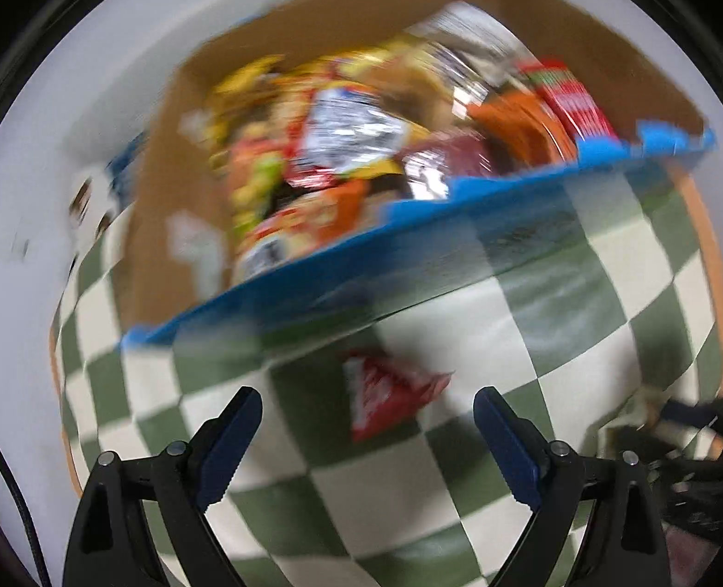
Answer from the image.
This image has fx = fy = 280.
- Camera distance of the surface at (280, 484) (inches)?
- 6.0 inches
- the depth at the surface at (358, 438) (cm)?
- 14.7 centimetres
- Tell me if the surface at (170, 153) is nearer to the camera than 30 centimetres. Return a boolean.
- True
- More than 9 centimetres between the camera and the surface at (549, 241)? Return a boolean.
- True
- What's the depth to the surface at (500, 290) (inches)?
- 6.0 inches
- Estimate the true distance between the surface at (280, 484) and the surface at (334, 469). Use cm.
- 4.2 centimetres
